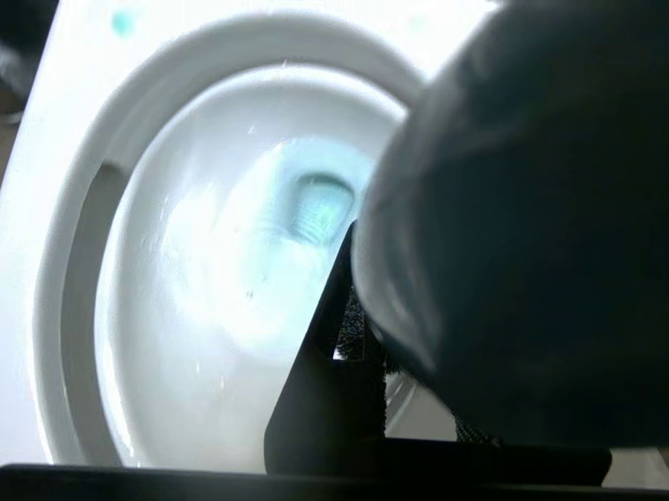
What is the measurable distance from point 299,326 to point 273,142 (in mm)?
185

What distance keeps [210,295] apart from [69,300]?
0.421 ft

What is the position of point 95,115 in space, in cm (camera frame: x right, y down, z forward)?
(-16.9, -9.6, 33.2)

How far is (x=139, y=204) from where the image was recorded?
0.400 m

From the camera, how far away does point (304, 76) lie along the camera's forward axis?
39.1 cm

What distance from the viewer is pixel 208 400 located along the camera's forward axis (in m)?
0.413

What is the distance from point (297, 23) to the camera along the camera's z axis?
0.335 meters

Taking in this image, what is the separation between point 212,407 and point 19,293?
7.04 inches

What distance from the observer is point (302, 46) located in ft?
1.181

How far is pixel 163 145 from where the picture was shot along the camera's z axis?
1.296 ft

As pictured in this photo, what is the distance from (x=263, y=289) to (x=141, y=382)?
14.0 centimetres

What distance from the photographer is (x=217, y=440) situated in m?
0.400

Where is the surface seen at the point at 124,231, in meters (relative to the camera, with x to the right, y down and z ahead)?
(-0.175, -0.016, 0.391)

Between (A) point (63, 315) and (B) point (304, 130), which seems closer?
(A) point (63, 315)

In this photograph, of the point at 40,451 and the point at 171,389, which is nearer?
the point at 40,451

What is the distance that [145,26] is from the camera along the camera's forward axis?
0.338m

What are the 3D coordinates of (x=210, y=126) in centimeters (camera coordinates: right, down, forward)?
(-11.0, -11.1, 41.1)

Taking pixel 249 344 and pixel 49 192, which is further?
pixel 249 344

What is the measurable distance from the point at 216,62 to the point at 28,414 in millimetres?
283

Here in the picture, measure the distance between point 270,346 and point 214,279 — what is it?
86 millimetres

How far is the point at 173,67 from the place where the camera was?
34.9cm
